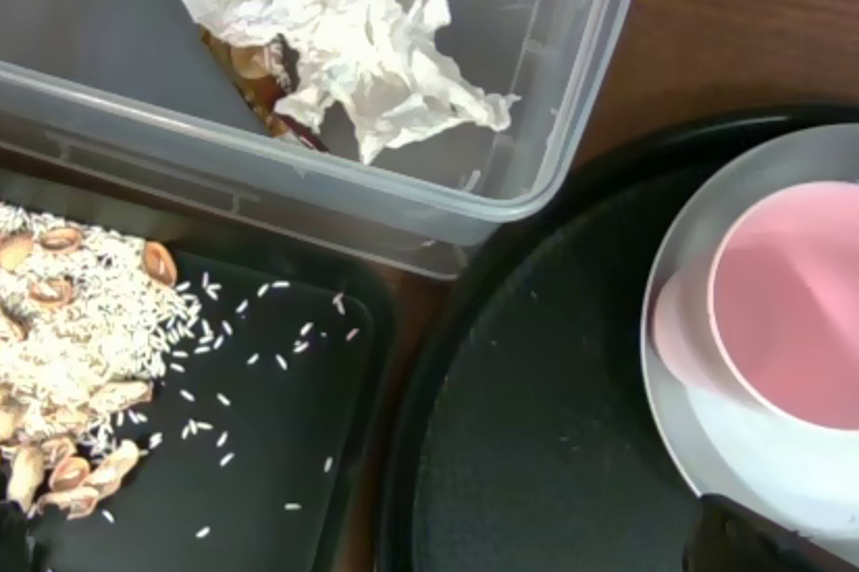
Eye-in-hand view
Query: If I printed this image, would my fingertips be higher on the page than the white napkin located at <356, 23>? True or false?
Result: False.
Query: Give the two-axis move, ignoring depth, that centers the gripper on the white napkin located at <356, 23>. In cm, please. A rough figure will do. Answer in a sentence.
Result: For the TCP to aim directly at the white napkin located at <356, 23>, the required in-plane correction is 0 centimeters to the left and 5 centimeters up.
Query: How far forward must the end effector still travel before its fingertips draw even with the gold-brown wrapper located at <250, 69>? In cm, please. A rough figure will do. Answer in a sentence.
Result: In the pointing direction, the distance still to close between the jaws and the gold-brown wrapper located at <250, 69> is 23 centimeters.
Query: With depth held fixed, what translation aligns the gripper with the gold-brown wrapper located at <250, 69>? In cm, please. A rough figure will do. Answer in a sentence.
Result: Relative to where the gripper currently aims, the gold-brown wrapper located at <250, 69> lies 5 centimeters to the left and 3 centimeters up.
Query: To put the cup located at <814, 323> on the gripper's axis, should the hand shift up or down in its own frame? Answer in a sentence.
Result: For pointing at the cup located at <814, 323>, the required vertical shift in the gripper frame is down.
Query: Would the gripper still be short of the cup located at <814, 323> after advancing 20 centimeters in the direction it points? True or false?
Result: false
